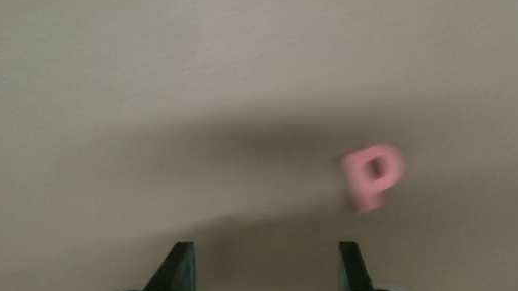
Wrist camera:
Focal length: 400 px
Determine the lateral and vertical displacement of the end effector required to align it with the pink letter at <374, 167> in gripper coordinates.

right by 5.5cm / up by 2.8cm

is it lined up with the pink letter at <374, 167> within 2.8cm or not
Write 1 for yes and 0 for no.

0

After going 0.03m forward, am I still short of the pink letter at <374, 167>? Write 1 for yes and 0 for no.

1

